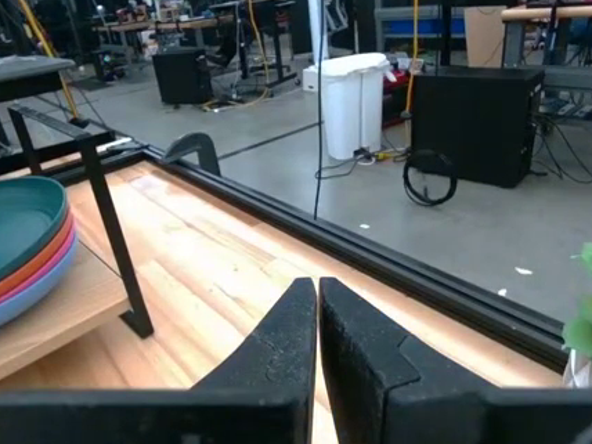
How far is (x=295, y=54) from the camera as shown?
17.642 ft

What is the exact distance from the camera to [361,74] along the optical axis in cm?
278.0

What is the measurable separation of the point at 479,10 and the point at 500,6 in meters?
0.21

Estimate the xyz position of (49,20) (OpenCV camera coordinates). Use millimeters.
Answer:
(-2875, -2351, 5040)

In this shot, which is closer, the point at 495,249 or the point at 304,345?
the point at 304,345

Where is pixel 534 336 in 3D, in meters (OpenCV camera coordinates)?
(0.169, 0.082, 0.327)

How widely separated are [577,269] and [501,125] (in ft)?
2.81

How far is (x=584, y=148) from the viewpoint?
270.1 cm

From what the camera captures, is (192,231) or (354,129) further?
(354,129)

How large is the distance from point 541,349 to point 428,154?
193.8 cm

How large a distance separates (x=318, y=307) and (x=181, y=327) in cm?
32.4

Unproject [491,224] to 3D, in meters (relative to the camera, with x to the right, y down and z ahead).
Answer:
(0.896, 0.012, 2.101)

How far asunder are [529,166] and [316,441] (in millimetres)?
2553

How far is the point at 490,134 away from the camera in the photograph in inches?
92.23

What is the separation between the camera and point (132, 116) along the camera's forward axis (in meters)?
4.59

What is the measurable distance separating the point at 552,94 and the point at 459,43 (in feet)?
4.08

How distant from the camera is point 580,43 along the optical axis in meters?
2.66

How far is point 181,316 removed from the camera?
0.40m

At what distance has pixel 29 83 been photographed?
1.02m

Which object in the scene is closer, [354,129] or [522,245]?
[522,245]

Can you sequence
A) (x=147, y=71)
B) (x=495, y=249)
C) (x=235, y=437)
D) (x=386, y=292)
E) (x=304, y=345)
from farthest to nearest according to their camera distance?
(x=147, y=71) > (x=495, y=249) > (x=386, y=292) > (x=304, y=345) > (x=235, y=437)

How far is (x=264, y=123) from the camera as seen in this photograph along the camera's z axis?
3922 mm

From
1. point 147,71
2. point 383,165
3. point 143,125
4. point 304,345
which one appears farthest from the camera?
point 147,71
